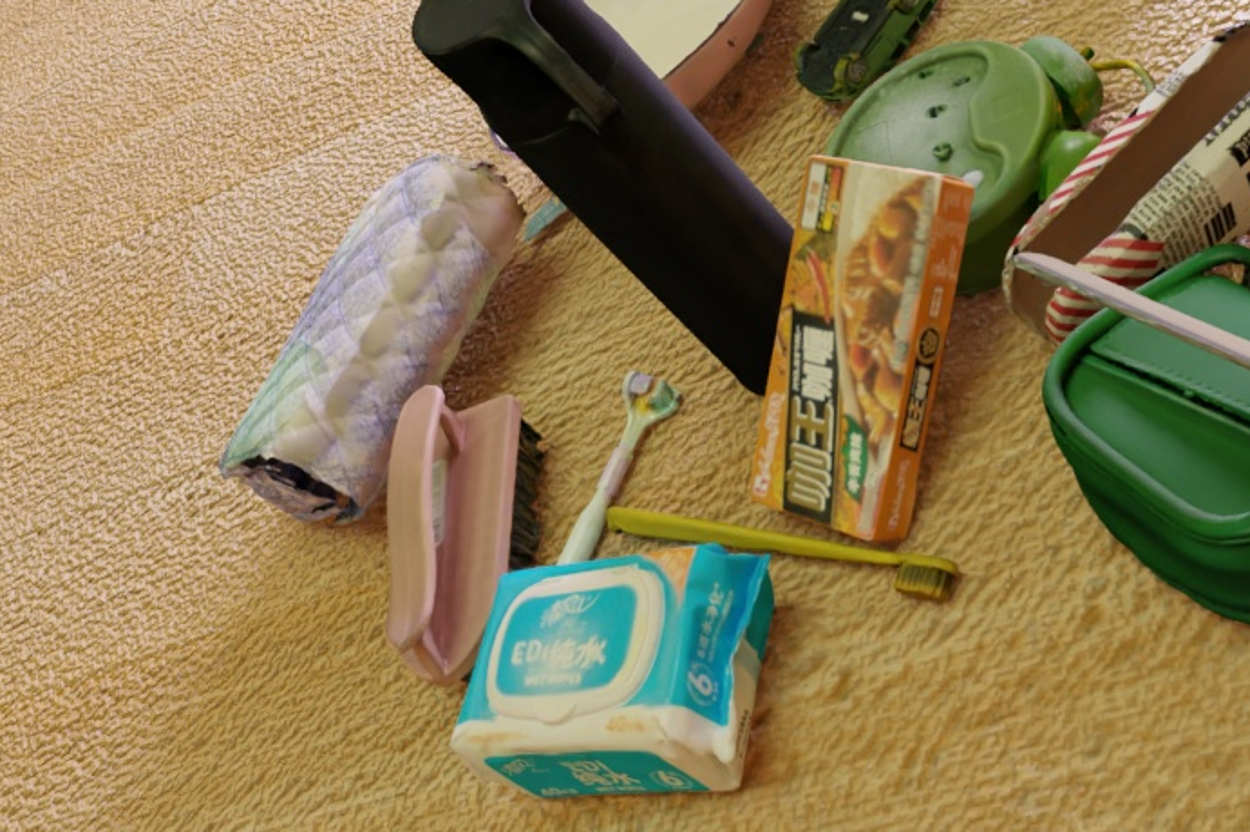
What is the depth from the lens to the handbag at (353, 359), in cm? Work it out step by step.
Edge pixels: (474, 162), (279, 510)
True span across the line of sight ~ 21.2 cm
Span in pixels = sqrt((474 - 279)**2 + (510 - 162)**2) = 399 px
Focal length ~ 1660 px
Distance = focal length * true span / span in pixels = 1660 * 21.2 / 399 = 88.2 cm
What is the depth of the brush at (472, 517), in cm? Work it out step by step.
Edge pixels: (440, 386), (430, 683)
True span across the line of sight ~ 14.0 cm
Span in pixels = sqrt((440 - 430)**2 + (683 - 386)**2) = 297 px
Distance = focal length * true span / span in pixels = 1660 * 14.0 / 297 = 78.2 cm
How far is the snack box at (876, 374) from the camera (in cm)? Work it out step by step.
Edge pixels: (890, 165), (827, 525)
True span across the line of sight ~ 15.5 cm
Span in pixels = sqrt((890 - 827)**2 + (525 - 165)**2) = 365 px
Distance = focal length * true span / span in pixels = 1660 * 15.5 / 365 = 70.5 cm
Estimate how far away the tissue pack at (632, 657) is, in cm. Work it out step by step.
Edge pixels: (470, 673), (761, 671)
True span across the line of sight ~ 12.1 cm
Span in pixels = sqrt((761 - 470)**2 + (673 - 671)**2) = 291 px
Distance = focal length * true span / span in pixels = 1660 * 12.1 / 291 = 69.0 cm
